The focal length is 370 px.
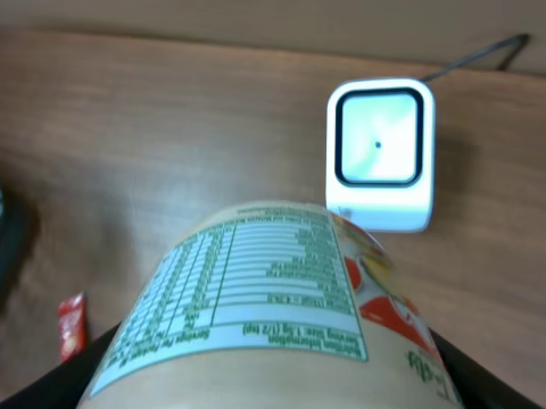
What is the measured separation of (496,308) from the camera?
12.60 inches

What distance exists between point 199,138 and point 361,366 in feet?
1.400

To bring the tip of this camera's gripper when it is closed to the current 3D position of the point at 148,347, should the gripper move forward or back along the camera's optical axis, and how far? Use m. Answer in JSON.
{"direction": "back", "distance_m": 0.034}

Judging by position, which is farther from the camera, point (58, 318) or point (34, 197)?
point (34, 197)

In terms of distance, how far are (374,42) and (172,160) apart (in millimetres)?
271

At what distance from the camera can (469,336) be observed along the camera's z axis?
32.0cm

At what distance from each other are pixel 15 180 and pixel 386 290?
59.3 cm

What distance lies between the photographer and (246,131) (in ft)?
1.442

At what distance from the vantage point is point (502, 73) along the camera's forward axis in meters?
0.376

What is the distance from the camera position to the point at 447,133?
375 millimetres

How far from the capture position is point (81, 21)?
0.558 meters

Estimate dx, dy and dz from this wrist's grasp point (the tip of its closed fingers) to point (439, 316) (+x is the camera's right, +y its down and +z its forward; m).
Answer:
(0.150, 0.066, 0.235)

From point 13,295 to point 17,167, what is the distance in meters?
0.184

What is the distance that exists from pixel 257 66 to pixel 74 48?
0.313 m

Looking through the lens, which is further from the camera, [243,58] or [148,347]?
[243,58]

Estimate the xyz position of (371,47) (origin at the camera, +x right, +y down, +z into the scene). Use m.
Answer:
(0.109, -0.175, 0.408)

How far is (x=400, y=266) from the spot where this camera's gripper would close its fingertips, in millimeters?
285

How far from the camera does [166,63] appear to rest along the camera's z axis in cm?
50.5

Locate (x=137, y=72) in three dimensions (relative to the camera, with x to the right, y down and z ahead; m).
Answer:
(-0.191, -0.186, 0.516)

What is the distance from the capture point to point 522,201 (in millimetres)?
338

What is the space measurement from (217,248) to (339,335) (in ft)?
0.114

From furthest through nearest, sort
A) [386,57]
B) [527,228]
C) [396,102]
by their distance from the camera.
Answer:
[386,57] → [527,228] → [396,102]

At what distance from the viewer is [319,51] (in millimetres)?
444

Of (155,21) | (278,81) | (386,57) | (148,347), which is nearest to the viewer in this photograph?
(148,347)

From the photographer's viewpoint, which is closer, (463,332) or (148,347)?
(148,347)

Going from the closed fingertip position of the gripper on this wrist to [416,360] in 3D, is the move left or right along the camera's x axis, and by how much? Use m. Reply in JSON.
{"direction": "right", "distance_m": 0.024}

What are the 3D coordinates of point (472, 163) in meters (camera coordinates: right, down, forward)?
(0.196, -0.041, 0.360)
